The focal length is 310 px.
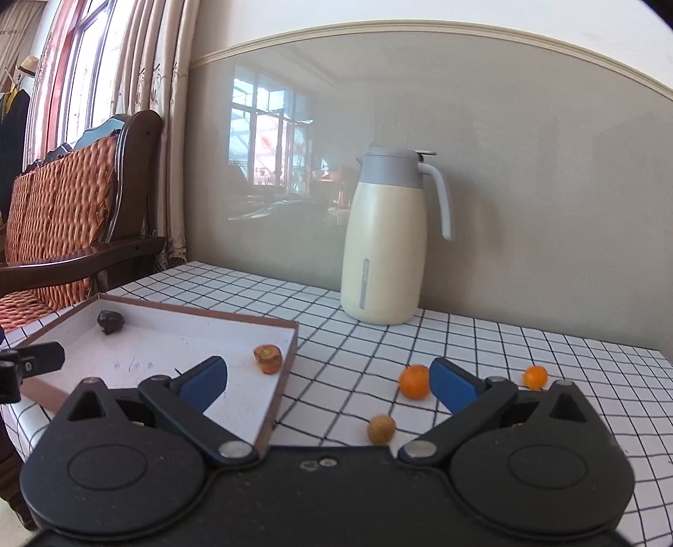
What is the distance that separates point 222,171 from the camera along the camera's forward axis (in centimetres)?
69.9

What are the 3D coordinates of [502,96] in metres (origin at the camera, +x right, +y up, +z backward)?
(0.314, 0.342, -0.426)

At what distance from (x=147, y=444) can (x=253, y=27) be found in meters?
0.878

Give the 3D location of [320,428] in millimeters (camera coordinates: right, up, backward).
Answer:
(-8, -133, -275)

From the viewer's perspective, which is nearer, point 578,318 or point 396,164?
point 396,164

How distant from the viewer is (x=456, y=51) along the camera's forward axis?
1.412ft

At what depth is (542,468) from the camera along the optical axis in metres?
0.043

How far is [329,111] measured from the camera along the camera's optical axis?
1.845ft

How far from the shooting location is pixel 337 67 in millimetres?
527

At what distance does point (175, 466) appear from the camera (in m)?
0.047

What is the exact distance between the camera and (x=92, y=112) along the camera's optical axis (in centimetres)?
105.1

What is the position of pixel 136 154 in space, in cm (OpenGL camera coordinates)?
(-47.5, 32.5, -62.3)

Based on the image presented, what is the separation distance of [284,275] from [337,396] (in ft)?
1.369

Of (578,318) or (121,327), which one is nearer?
(121,327)

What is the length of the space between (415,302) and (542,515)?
1.562ft

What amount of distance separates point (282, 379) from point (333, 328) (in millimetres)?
185

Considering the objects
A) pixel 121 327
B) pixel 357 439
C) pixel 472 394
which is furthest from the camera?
pixel 121 327

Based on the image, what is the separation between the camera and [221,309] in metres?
0.509

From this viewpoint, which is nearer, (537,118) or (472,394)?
(472,394)

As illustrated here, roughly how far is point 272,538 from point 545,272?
60.7 centimetres

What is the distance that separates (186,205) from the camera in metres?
0.771

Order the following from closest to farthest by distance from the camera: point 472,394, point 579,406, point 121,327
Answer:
point 579,406, point 472,394, point 121,327

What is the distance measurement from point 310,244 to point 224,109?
40.5cm
